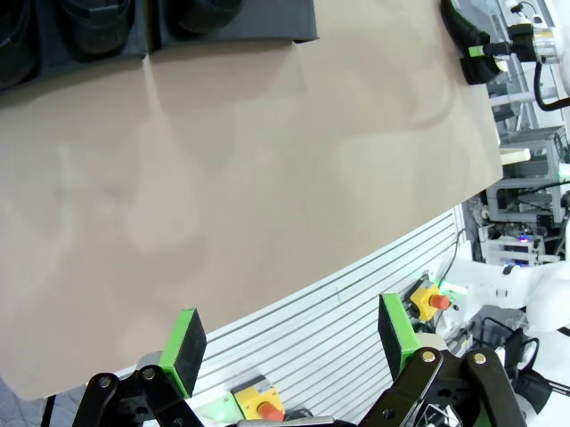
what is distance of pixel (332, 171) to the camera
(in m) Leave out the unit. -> 0.488
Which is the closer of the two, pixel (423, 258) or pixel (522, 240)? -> pixel (423, 258)
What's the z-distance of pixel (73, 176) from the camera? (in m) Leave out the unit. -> 0.309
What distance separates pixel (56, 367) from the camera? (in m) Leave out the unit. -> 0.294
